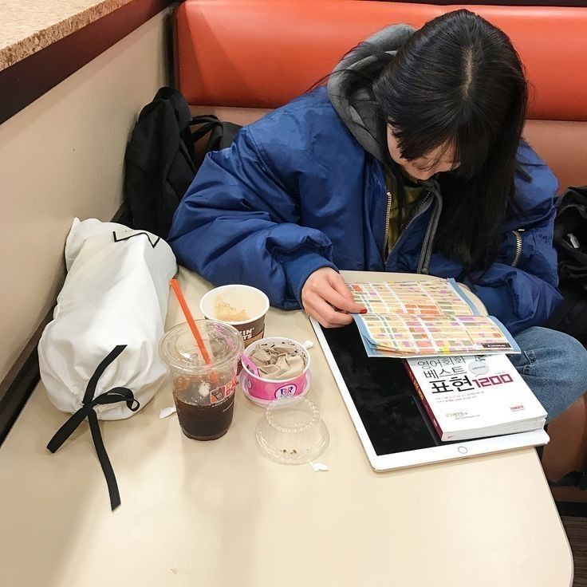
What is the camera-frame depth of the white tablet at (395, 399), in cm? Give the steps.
Opposite edges: (311, 322), (540, 445)
Physical size across the line of sight ≈ 36.8 cm
Size in the image = √((540 − 311)² + (445 − 322)²) = 260 px
Focal length ≈ 560 px
Distance from the camera = focal length × physical size / size in the image = 560 × 36.8 / 260 = 79.3 cm
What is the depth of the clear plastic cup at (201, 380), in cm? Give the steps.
Opposite edges: (201, 319), (201, 440)
Physical size across the line of sight ≈ 15.8 cm
Size in the image = 440 − 319 = 121 px
Distance from the camera = focal length × physical size / size in the image = 560 × 15.8 / 121 = 73.1 cm
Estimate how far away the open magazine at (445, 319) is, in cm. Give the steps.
Opposite edges: (357, 329), (502, 324)
Physical size across the line of sight ≈ 24.0 cm
Size in the image = √((502 − 357)² + (329 − 324)²) = 145 px
Distance from the camera = focal length × physical size / size in the image = 560 × 24.0 / 145 = 92.7 cm
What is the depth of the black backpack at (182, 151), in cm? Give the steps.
Opposite edges: (203, 114), (133, 228)
Physical size across the line of sight ≈ 32.3 cm
Size in the image = √((203 − 133)² + (228 − 114)²) = 134 px
Distance from the camera = focal length × physical size / size in the image = 560 × 32.3 / 134 = 135.0 cm
